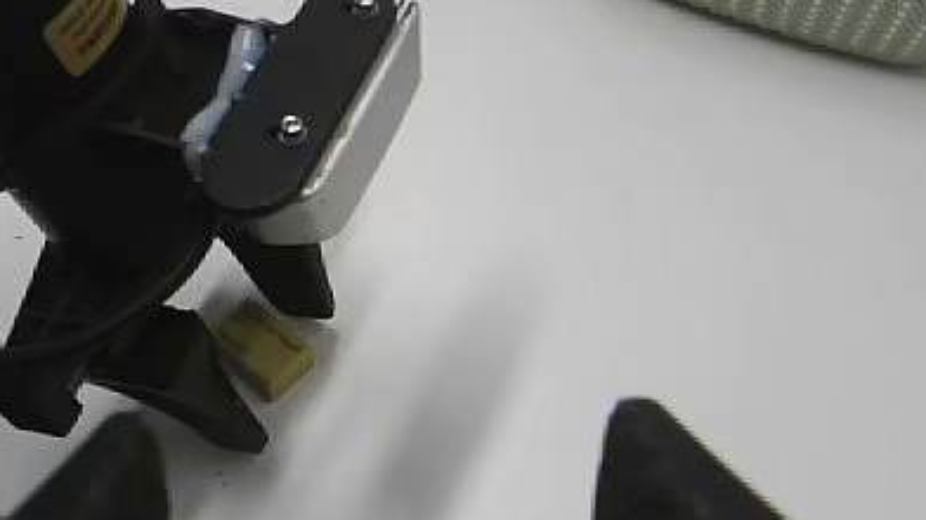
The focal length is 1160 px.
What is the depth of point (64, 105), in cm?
26.6
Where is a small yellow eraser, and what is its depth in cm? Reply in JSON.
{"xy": [263, 348], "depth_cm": 38.1}
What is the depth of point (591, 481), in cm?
36.4
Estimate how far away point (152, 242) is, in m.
0.29
